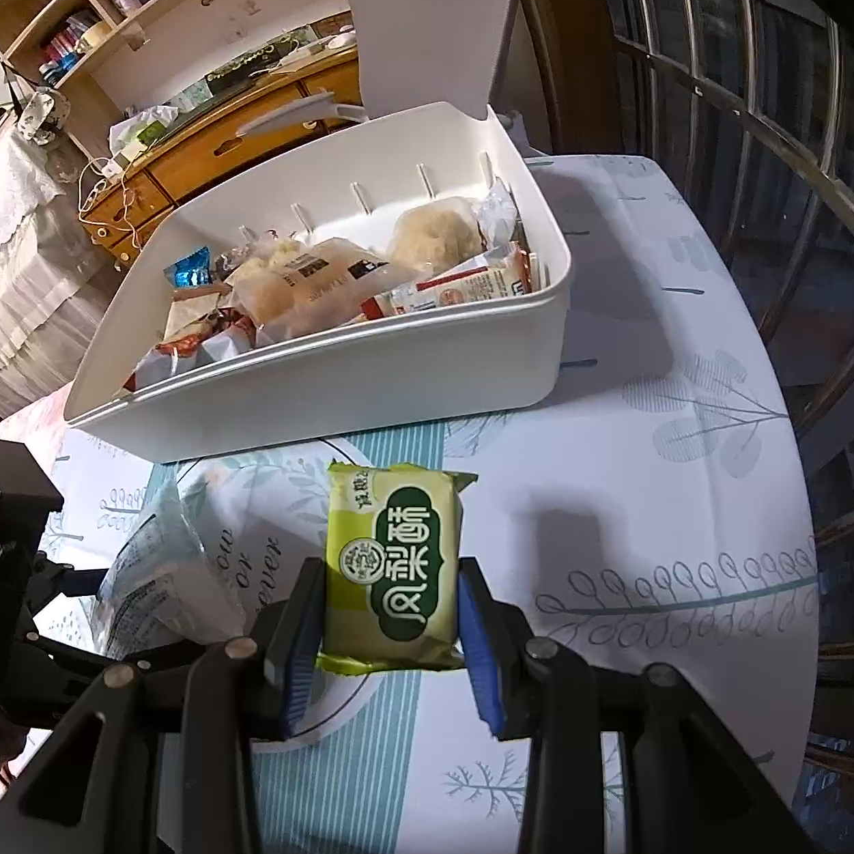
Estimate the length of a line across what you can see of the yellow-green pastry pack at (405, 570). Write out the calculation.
Real size ≈ 3.7 cm
Edges: (325, 566), (459, 574)
Size in the image = sqrt((459 - 325)^2 + (574 - 566)^2) = 134 px
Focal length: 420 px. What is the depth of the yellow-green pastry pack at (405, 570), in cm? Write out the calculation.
Depth = focal length * real size / size in the image = 420 * 3.7 / 134 = 11.6 cm
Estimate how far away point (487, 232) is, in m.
0.211
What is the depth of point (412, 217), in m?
0.250
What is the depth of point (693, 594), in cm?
14.3
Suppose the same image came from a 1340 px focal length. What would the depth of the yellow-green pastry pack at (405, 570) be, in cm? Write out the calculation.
Depth = focal length * real size / size in the image = 1340 * 3.7 / 134 = 37.0 cm
